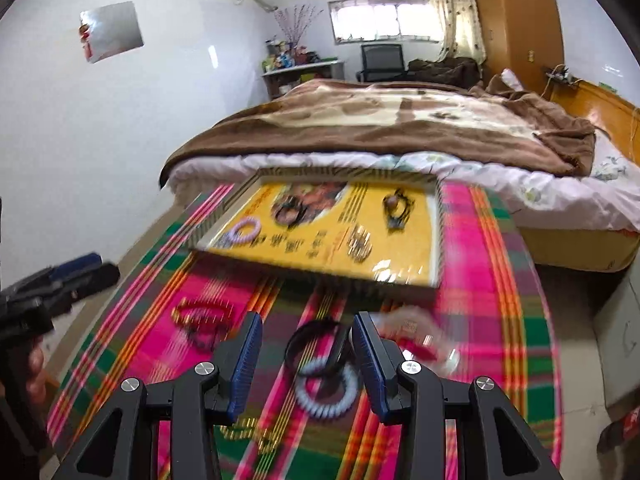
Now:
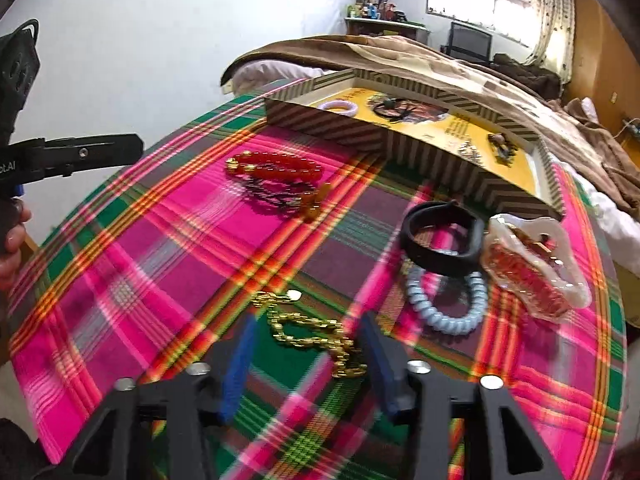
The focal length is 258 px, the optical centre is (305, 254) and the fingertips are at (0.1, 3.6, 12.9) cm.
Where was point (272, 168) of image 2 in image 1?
[201, 316]
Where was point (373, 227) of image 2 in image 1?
[273, 349]
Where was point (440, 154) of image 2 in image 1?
[315, 274]
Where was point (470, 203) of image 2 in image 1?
[354, 298]
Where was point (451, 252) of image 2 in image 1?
[325, 360]
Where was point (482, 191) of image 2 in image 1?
[359, 289]
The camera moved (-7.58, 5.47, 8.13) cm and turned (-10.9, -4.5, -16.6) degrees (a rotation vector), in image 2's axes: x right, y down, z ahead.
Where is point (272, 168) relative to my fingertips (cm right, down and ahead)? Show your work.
Same point in image 1: (201, 316)
Lens distortion: too large to triangulate
Depth ~ 20.4 cm
Right of the camera ~ -2.7 cm
Down from the camera ~ -7.1 cm
From the fingertips = (right, down, depth) - fingertips = (-2.7, -7.1, 20.4) - (0.1, 3.6, 12.9) = (-2.8, -10.7, 7.5) cm
Between the fingers? no
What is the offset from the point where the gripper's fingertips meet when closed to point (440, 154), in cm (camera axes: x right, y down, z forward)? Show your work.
Same point in image 1: (315, 274)
Lens distortion: too large to triangulate
Depth ~ 17.3 cm
Right of the camera ~ 10.8 cm
Down from the camera ~ -8.0 cm
From the fingertips = (right, down, depth) - fingertips = (10.8, -8.0, 17.3) - (0.1, 3.6, 12.9) = (10.7, -11.6, 4.4) cm
Between the fingers? no
